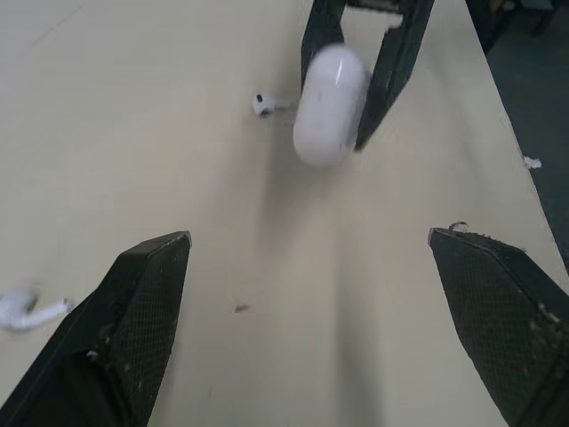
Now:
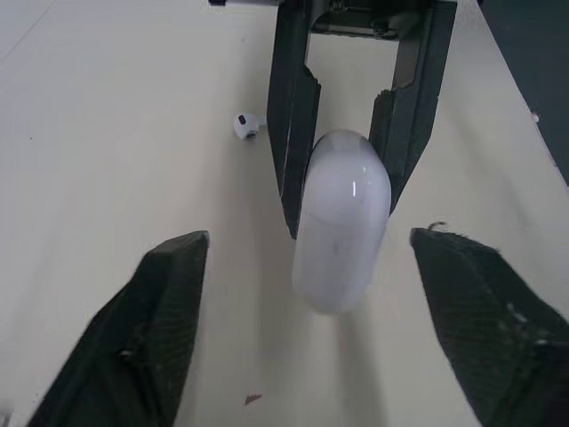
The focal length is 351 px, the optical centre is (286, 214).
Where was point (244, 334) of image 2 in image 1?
[242, 270]
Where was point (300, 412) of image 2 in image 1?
[284, 335]
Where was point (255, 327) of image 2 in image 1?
[252, 266]
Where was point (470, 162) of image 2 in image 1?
[453, 156]
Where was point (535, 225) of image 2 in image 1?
[504, 211]
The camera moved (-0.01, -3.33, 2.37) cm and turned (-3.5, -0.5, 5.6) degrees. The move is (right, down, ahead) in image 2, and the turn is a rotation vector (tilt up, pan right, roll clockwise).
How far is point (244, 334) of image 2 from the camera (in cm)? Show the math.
Match in image 1: (242, 270)
Lens distortion: small
With the camera's turn undone = (242, 270) rotated by (3.5, 0.5, -5.6) degrees = (250, 252)
Parallax in y = 252 − 334 = -82 px
Pixels from centre = 252 − 214 = 38 px
Depth = (focal length × move down − pixels from centre × move ahead) ÷ parallax = (351 × (-3.33) − 38 × 2.37) ÷ (-82) = (-1168.83 − 90.06) ÷ (-82) = -1258.89 ÷ (-82) = 15.4 cm
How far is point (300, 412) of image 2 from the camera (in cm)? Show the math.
Match in image 1: (284, 335)
Lens distortion: small
With the camera's turn undone = (284, 335) rotated by (3.5, 0.5, -5.6) degrees = (298, 311)
Parallax in y = 311 − 412 = -101 px
Pixels from centre = 311 − 214 = 97 px
Depth = (focal length × move down − pixels from centre × move ahead) ÷ parallax = (351 × (-3.33) − 97 × 2.37) ÷ (-101) = (-1168.83 − 229.89) ÷ (-101) = -1398.72 ÷ (-101) = 13.8 cm
